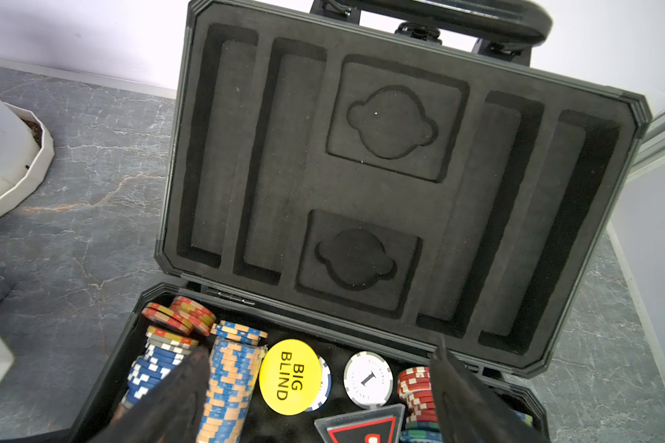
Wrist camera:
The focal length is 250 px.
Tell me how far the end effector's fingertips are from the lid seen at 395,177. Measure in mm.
129 millimeters.
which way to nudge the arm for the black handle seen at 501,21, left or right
Right.
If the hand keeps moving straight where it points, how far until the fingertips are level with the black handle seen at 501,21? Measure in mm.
111 millimeters.
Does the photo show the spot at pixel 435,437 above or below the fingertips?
Below.
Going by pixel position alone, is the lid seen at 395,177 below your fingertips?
No.
